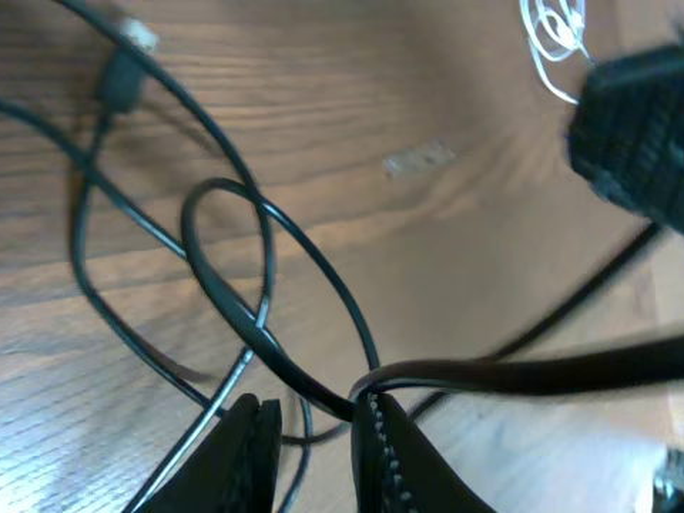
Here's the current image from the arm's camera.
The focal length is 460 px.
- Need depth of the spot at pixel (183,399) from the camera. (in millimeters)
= 203
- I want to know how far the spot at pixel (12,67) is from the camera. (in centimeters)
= 16.2
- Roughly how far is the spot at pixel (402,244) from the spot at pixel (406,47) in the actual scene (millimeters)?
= 137
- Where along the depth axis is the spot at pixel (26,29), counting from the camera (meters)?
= 0.166
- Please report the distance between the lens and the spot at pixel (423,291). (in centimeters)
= 32.5
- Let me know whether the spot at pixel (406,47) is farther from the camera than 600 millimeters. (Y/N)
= N
